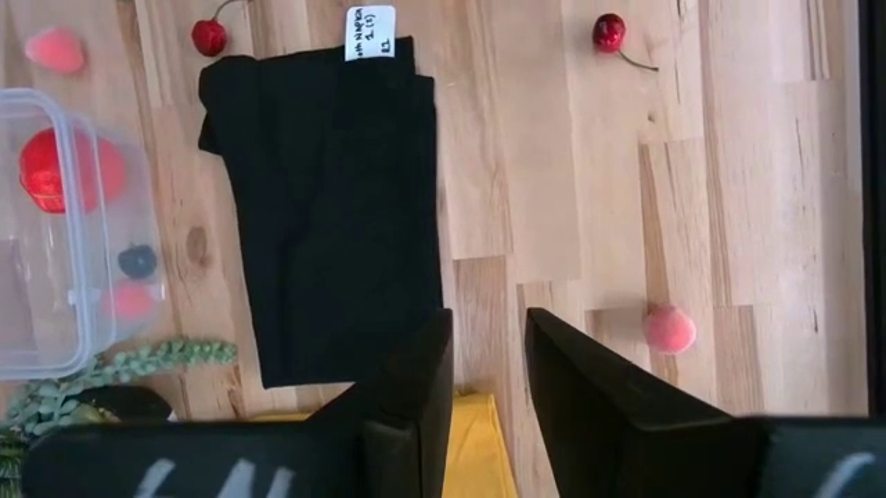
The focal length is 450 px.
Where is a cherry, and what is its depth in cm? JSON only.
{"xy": [611, 29], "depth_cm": 28.4}
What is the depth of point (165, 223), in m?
0.345
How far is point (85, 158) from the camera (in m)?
0.268
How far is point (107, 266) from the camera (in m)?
0.279
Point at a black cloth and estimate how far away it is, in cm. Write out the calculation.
Position in the image: (321, 122)
Edges: (310, 51), (343, 381)
Apparent size = √((343 − 310)² + (381 − 51)²) = 332 px
Real size ≈ 23.8 cm
Depth = focal length × real size / apparent size = 450 × 23.8 / 332 = 32.3 cm
